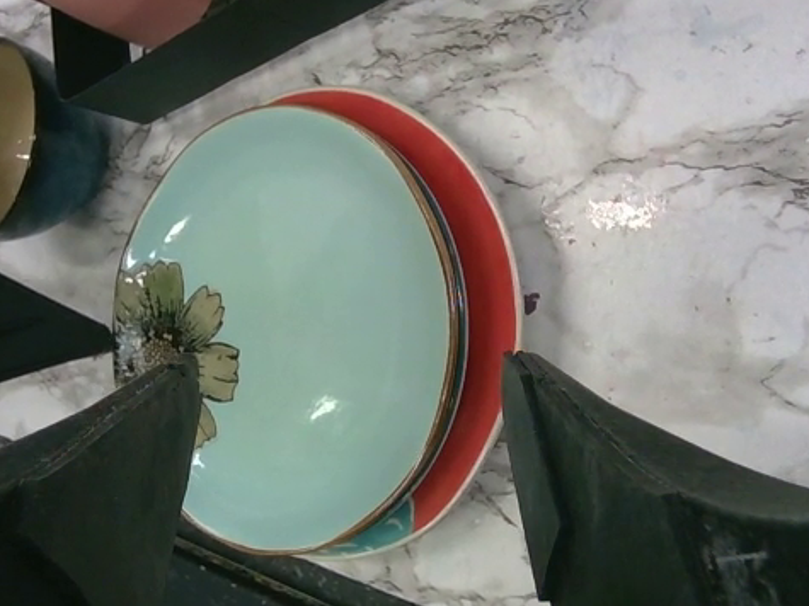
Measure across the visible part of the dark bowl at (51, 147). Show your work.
True size: about 11.2 cm
Edge pixels: (19, 46), (19, 237)
Apparent size = 237 - 46 = 191 px
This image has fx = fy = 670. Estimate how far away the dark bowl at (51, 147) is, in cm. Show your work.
Distance from the camera = focal length * true size / apparent size = 670 * 11.2 / 191 = 39.3 cm
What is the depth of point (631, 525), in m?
0.077
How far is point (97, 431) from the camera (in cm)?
9.9
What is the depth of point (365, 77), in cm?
33.0
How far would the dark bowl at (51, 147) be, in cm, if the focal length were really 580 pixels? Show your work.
Distance from the camera = focal length * true size / apparent size = 580 * 11.2 / 191 = 34.0 cm
